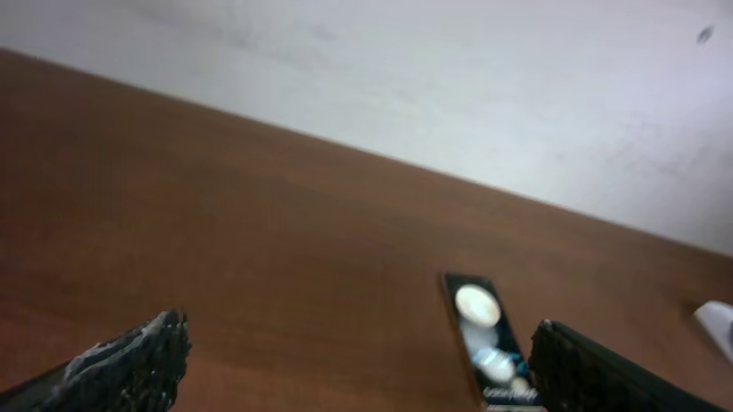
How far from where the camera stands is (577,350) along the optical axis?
8.0cm

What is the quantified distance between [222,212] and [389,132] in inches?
12.61

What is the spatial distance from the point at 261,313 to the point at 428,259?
0.760 feet

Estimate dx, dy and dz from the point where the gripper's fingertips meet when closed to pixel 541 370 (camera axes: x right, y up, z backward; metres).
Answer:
(0.047, -0.010, -0.003)

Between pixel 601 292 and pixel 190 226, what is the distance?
57.9cm

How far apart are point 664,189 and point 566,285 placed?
1.104 feet

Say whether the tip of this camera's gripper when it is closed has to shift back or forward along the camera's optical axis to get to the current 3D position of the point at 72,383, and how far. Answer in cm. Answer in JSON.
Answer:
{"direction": "back", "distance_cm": 3.5}

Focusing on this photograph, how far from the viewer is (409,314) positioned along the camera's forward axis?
0.418m

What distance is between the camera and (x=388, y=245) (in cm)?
49.7

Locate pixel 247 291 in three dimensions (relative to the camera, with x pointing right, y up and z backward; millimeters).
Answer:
(-123, -87, -382)

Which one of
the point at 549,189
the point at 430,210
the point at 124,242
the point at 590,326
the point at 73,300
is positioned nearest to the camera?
the point at 73,300

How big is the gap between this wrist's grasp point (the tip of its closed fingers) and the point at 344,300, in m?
0.321

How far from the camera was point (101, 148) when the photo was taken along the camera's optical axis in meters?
0.480

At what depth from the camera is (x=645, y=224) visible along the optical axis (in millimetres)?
739

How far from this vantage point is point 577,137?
636 mm

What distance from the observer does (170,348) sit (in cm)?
8.7

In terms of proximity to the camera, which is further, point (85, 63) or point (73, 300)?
point (85, 63)

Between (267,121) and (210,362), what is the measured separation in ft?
1.434

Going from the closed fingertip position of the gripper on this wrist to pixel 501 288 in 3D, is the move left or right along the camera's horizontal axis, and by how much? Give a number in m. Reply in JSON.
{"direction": "right", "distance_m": 0.179}

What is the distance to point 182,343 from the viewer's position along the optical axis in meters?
0.093

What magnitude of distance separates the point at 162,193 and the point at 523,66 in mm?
544

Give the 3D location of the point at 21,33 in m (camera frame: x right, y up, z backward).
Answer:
(-0.542, 0.271, -0.579)

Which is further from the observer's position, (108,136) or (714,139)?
(714,139)

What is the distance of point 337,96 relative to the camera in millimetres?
616

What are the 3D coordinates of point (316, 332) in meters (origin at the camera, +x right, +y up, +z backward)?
(-0.050, -0.125, -0.368)

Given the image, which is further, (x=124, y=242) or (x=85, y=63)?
(x=85, y=63)

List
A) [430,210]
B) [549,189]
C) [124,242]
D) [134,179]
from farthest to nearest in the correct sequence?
[549,189] > [430,210] > [134,179] > [124,242]
